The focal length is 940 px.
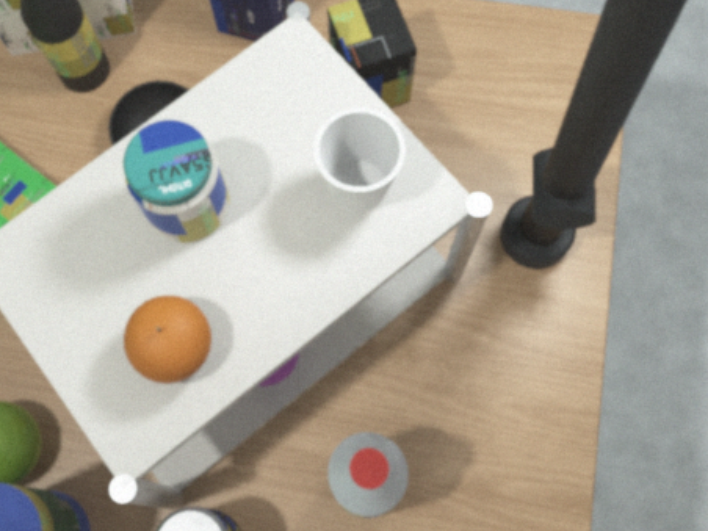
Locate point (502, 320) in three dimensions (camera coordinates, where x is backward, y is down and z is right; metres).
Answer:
(-0.980, 0.054, 0.149)

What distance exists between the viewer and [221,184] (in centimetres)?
73.0

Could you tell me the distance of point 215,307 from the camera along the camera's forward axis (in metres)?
0.760

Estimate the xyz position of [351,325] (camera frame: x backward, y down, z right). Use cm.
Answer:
(-96.3, 5.9, -0.3)

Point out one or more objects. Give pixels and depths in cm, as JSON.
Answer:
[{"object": "jar", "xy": [176, 180], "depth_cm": 68.1}]

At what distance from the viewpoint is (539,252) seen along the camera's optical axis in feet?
3.158

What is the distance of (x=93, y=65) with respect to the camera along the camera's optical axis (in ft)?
3.300

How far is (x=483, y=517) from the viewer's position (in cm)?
92.9

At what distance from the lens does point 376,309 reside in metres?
0.967

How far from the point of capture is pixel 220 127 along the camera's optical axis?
2.631 ft

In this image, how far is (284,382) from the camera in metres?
0.947
